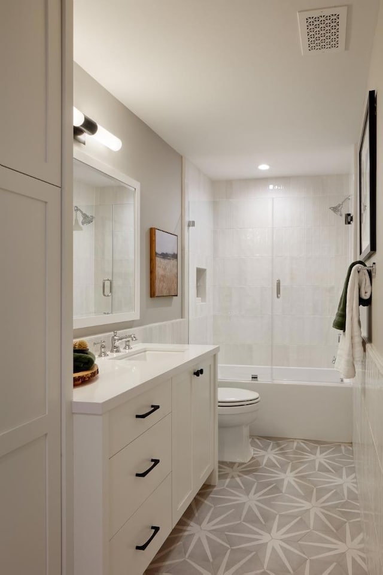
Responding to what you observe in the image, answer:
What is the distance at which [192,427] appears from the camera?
246cm

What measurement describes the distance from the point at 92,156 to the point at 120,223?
0.47 meters

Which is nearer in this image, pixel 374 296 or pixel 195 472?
pixel 374 296

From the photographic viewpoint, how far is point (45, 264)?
4.60 feet

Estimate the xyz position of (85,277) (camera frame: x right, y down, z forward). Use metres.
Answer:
(-0.53, -0.05, 2.45)

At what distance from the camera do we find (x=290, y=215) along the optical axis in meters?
4.12

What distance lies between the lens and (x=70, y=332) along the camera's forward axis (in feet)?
4.94

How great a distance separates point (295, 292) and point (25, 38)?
318 centimetres

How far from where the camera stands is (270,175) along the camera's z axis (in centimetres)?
484

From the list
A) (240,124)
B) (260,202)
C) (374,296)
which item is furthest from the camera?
(260,202)

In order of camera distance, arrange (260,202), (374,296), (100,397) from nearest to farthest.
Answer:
1. (100,397)
2. (374,296)
3. (260,202)

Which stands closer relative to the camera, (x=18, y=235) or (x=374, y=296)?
(x=18, y=235)

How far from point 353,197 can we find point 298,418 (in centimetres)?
183

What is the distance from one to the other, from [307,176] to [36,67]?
3754mm

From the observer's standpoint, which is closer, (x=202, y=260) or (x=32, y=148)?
(x=32, y=148)

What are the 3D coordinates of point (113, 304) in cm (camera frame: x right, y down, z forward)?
(-45, 10, 276)

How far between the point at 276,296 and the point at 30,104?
3089 mm

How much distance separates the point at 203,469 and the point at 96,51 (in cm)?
221

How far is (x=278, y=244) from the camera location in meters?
4.14

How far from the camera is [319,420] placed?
3.86 meters

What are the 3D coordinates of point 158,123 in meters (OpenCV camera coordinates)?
(-0.22, -1.11, 3.29)

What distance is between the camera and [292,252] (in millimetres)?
4129

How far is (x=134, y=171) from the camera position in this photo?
10.2 feet
